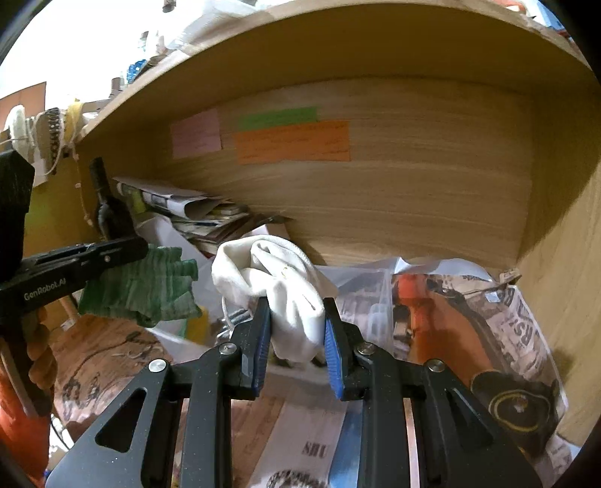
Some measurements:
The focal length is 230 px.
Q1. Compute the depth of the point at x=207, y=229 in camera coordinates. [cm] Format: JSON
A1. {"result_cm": 35.0}

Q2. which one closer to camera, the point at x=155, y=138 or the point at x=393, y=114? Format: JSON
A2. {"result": "point at x=393, y=114"}

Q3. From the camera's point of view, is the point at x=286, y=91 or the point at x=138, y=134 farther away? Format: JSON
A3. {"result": "point at x=138, y=134"}

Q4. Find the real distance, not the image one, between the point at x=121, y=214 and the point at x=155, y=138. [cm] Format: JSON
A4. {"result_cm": 26.1}

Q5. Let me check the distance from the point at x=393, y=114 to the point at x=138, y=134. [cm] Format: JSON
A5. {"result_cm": 54.1}

